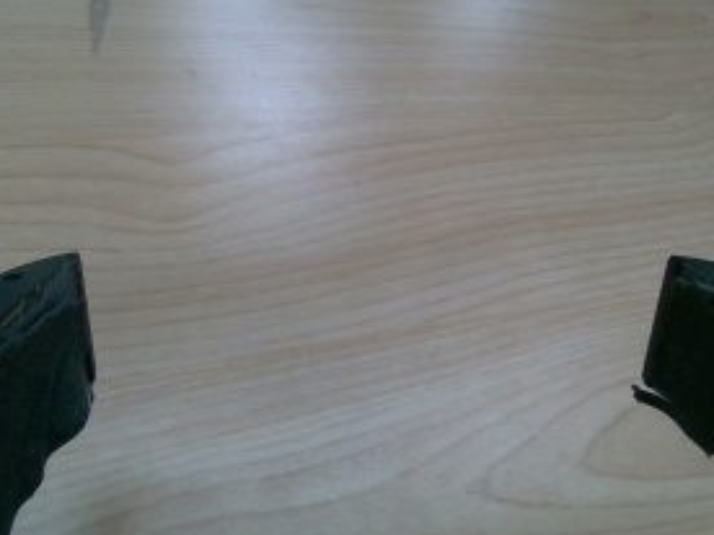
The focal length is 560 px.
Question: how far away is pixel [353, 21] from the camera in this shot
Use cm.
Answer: That's 25.9 cm.

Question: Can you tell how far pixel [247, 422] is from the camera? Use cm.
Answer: About 12.6 cm from the camera.

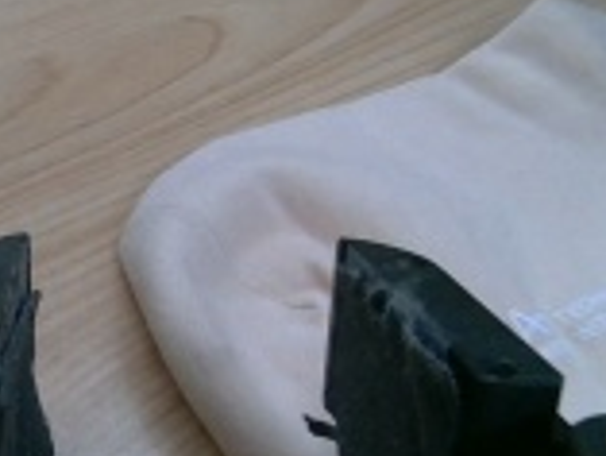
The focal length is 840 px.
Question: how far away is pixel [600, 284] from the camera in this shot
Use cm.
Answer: That's 17.9 cm.

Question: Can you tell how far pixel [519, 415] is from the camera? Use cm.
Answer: About 7.6 cm from the camera.

